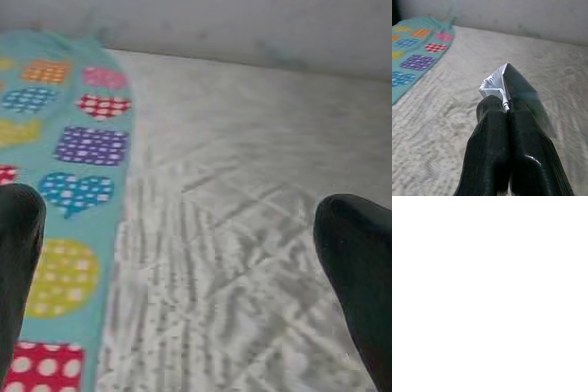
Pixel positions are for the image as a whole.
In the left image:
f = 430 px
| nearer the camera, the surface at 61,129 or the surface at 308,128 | the surface at 61,129 |
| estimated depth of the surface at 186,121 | 37.8 inches |
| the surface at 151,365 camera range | 18.5 inches |
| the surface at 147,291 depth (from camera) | 21.6 inches |
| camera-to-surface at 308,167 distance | 34.4 inches |
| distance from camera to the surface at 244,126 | 38.6 inches |
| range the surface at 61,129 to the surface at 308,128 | 22.4 inches |
